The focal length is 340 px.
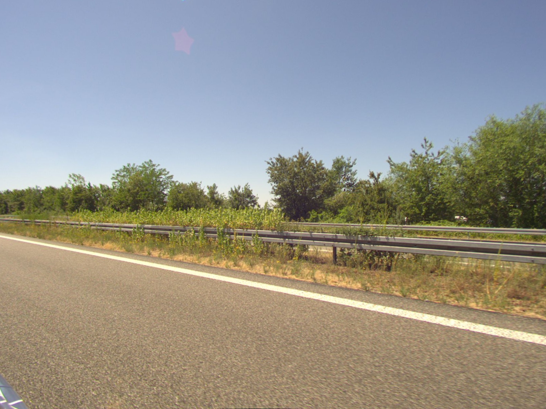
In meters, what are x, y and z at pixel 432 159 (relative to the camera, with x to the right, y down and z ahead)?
(13.80, -3.80, 30.23)

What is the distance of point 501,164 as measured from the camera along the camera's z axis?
2402 centimetres

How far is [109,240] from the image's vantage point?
45.5 feet

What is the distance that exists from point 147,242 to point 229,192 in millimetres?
32355

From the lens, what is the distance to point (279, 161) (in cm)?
3532

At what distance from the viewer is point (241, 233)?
33.3 feet

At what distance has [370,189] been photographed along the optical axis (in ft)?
103

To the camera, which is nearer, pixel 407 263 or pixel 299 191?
pixel 407 263

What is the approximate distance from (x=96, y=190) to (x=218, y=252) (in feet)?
220

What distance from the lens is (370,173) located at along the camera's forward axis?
31581 mm

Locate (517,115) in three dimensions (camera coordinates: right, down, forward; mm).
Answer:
(16510, -5884, 23763)

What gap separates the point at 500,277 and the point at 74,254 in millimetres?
11466

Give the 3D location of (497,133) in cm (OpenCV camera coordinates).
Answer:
(1547, -478, 2420)

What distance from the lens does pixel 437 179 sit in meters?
26.5

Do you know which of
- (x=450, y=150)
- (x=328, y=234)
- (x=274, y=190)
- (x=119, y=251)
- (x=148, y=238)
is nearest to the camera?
(x=328, y=234)

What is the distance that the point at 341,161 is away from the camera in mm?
39742

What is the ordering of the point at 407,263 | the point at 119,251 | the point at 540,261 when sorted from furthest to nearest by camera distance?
the point at 119,251, the point at 407,263, the point at 540,261

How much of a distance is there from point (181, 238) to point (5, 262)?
16.5ft

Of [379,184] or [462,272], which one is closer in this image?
[462,272]

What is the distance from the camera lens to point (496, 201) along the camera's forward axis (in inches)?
982

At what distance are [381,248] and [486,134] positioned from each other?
73.9 feet

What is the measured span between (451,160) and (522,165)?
557 centimetres

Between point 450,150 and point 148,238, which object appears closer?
point 148,238
